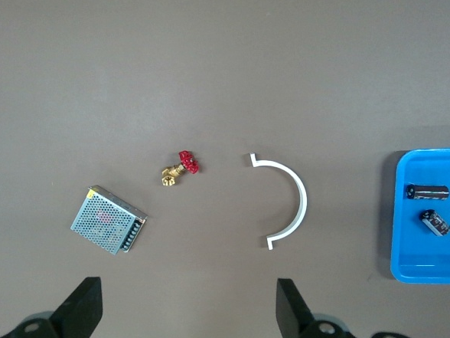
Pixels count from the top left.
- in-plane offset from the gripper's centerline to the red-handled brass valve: left: 3 cm, up: 6 cm
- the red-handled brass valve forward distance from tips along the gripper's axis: 41 cm
